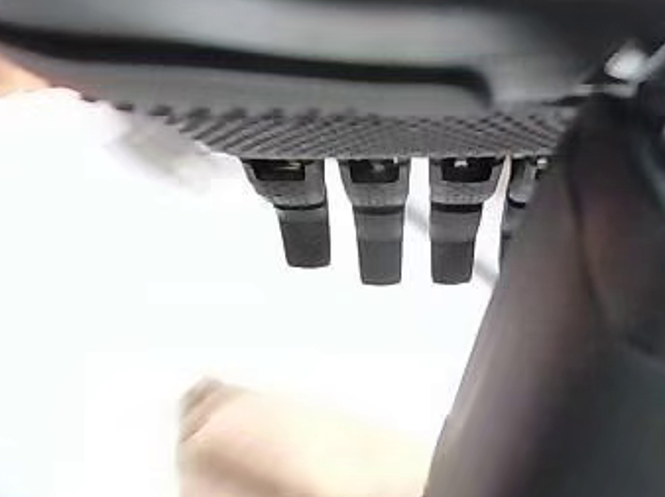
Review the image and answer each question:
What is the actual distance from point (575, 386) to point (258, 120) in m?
0.053

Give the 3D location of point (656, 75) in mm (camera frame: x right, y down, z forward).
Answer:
(33, -18, 58)

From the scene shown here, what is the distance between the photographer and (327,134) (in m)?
0.087

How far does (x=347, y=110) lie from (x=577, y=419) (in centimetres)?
4.4

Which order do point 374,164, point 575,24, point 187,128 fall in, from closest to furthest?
point 575,24, point 187,128, point 374,164

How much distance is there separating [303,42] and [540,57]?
0.023m

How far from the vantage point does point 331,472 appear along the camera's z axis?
0.367 m

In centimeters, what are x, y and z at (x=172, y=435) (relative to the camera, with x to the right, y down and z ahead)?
(-8.7, 10.4, 33.9)

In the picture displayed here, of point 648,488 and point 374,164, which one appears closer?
point 648,488

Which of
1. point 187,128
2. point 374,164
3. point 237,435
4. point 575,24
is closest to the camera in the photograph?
point 575,24

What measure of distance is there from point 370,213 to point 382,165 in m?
0.032

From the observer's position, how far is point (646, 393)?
0.185 feet

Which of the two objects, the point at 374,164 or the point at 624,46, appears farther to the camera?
the point at 374,164

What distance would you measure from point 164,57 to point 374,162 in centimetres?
7.2

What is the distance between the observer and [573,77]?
5.9cm

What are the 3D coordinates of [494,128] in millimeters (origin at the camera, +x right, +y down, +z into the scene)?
(21, -15, 76)

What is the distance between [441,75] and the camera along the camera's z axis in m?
0.062

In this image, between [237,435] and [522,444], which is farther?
[237,435]

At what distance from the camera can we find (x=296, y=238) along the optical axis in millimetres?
171

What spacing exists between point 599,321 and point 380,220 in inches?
4.52

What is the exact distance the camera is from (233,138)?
9.5cm

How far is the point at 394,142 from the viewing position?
0.280 feet

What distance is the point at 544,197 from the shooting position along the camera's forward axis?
6.6cm
